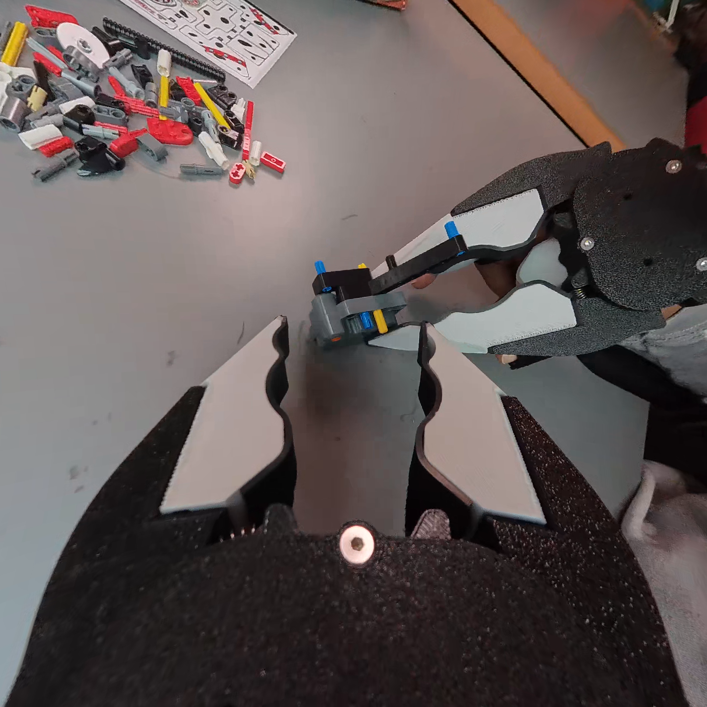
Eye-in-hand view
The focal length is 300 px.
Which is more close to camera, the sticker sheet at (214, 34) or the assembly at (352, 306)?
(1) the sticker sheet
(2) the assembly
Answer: 2
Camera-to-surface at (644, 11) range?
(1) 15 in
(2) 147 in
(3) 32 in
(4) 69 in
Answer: 4
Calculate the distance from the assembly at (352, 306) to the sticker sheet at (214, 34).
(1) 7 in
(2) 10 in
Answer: 2
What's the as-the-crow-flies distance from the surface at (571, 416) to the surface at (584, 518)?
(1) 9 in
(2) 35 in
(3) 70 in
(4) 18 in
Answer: 1
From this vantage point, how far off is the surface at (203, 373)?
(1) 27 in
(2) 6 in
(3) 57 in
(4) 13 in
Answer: 2
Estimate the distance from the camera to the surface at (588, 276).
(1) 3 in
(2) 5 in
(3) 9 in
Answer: 2
